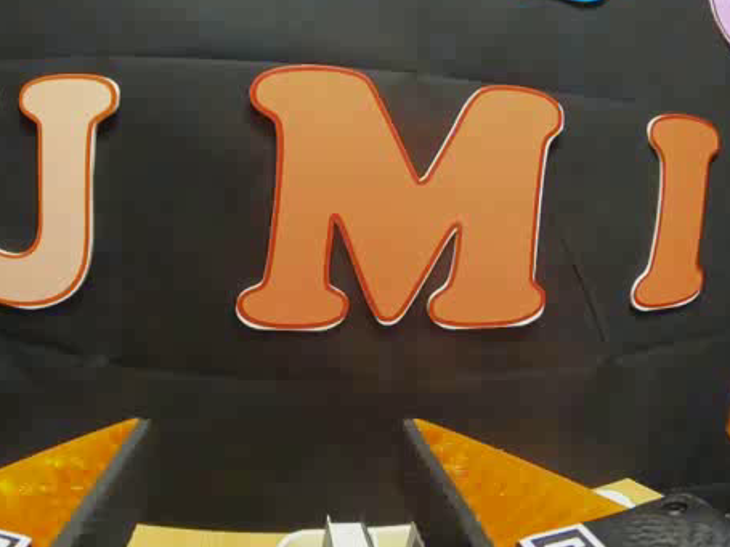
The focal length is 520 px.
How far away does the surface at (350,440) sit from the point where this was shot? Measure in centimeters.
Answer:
Close to 62.5 centimeters.
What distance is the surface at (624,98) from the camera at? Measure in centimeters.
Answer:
It's about 60.1 centimeters away.
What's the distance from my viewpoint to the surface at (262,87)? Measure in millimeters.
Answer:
502 millimeters, roughly.
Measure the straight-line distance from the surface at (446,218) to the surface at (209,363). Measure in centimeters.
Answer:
Straight line: 32.8 centimeters.
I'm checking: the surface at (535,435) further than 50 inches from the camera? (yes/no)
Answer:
No.
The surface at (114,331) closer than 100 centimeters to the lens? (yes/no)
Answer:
Yes.
